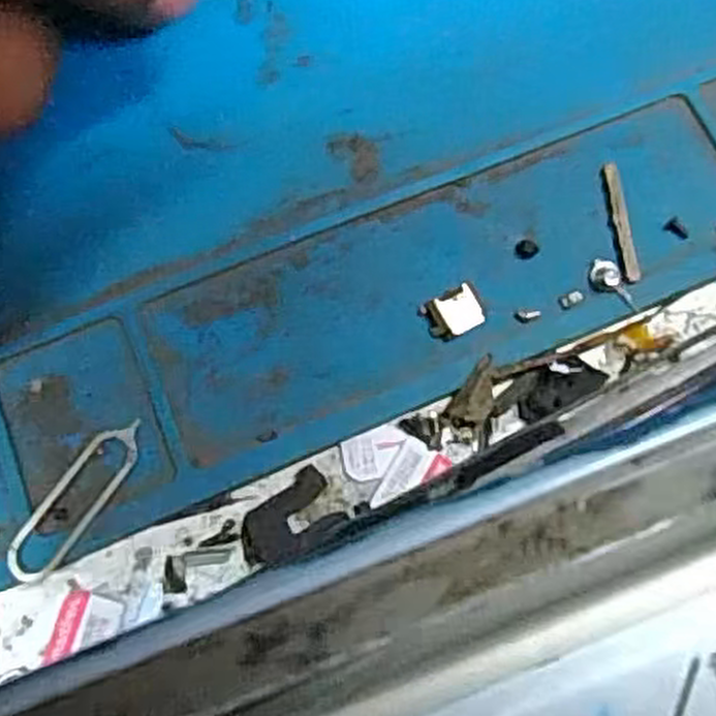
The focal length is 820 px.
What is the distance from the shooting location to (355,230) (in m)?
0.134

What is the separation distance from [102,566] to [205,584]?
0.050 feet

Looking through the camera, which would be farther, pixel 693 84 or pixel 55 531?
pixel 693 84

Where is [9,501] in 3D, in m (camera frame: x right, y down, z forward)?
(-0.051, 0.021, 0.123)

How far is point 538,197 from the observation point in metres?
0.139

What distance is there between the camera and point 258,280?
0.132 meters

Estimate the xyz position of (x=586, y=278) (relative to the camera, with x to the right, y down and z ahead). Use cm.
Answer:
(3.7, -1.3, 13.6)

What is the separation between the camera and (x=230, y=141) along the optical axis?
135 mm

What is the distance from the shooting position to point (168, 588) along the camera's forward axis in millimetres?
125

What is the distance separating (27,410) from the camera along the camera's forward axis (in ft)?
0.411

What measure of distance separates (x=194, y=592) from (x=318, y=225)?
5.8cm

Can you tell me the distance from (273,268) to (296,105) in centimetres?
3.0

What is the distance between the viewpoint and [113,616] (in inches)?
4.86

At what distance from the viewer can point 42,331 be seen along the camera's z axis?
0.127m

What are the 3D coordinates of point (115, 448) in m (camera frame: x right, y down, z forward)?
(-0.037, 0.013, 0.125)

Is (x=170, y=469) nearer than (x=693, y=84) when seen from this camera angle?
Yes

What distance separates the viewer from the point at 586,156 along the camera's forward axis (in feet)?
0.460

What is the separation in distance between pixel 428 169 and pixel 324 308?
30 millimetres

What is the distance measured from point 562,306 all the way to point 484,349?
0.016 m
